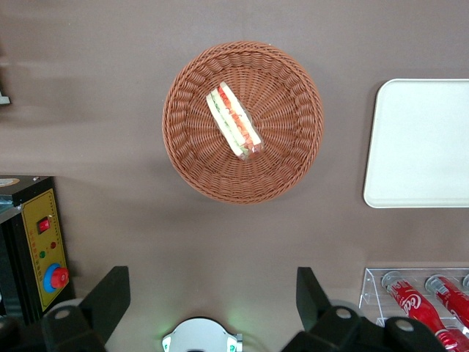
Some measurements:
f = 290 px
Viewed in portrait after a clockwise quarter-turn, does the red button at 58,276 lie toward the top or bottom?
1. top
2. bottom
1

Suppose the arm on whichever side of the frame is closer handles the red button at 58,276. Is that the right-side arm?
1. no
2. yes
1

